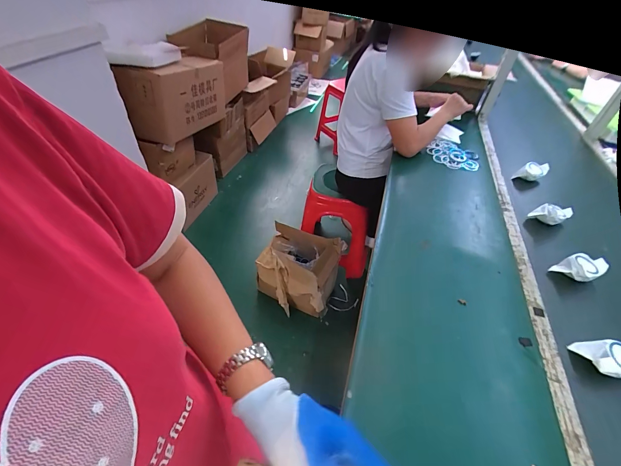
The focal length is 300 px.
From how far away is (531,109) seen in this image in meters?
1.262

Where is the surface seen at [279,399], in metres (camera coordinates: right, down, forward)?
(-0.028, 0.147, 0.266)

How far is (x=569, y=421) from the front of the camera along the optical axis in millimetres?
503

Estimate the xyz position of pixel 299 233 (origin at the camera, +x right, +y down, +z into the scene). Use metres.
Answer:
(-0.050, 0.003, 1.423)

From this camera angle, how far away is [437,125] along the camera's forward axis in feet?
3.483

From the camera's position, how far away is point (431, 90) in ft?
4.273

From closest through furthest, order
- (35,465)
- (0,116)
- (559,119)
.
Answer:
1. (35,465)
2. (0,116)
3. (559,119)

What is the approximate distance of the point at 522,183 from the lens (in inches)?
40.86

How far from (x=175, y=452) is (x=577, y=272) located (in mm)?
864

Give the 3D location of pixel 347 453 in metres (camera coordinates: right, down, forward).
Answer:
(0.030, 0.177, 0.243)

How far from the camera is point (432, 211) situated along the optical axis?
857 millimetres

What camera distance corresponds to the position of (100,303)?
18.4 cm

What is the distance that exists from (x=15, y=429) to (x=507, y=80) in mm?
1592

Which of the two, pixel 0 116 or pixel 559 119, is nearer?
pixel 0 116

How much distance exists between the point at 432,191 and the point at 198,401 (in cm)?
87.7

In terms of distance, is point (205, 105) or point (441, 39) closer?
point (441, 39)

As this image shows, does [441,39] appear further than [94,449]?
Yes

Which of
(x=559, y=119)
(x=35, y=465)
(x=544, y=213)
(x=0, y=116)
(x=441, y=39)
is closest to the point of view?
(x=35, y=465)

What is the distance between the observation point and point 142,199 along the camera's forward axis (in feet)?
0.905

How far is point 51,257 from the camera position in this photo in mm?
168

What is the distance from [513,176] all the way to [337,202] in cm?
67.1

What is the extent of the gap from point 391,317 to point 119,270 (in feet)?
1.797

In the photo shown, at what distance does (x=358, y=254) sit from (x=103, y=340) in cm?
148.0
